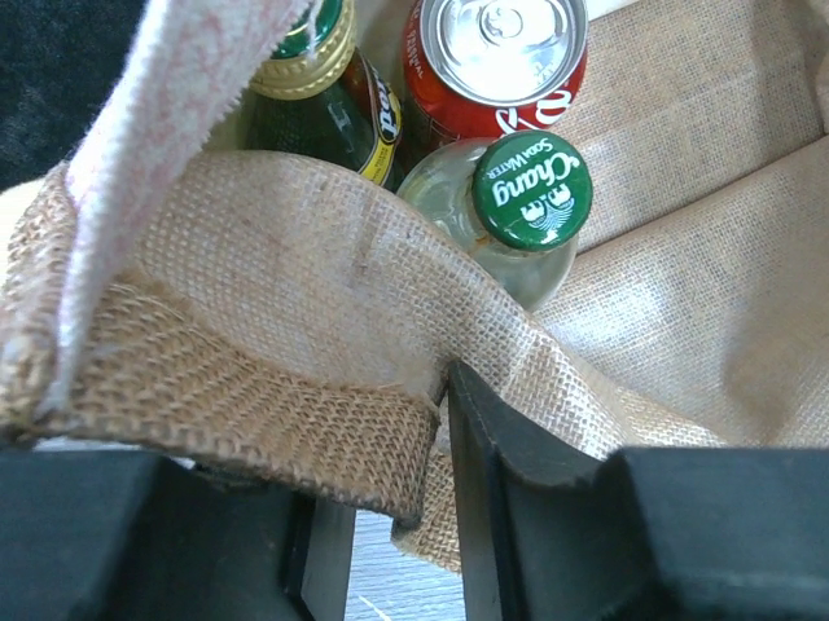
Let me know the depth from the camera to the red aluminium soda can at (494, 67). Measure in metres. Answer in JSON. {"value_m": 0.157}
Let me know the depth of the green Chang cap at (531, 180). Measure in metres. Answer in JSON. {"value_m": 0.148}
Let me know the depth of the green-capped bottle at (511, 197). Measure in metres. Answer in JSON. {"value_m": 0.147}
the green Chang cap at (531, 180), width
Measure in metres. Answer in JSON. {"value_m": 0.035}
